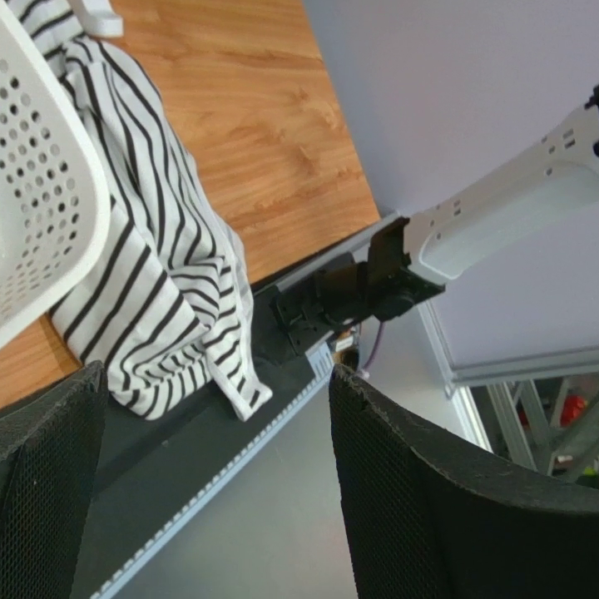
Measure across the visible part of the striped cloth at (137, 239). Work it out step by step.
True span ~ 30.2 cm
Edges: (98, 41), (171, 407)
Span in the image = sqrt((171 - 98)**2 + (407 - 41)**2) = 373 px
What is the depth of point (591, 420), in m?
2.832
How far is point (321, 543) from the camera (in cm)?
56.0
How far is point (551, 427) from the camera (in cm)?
309.1
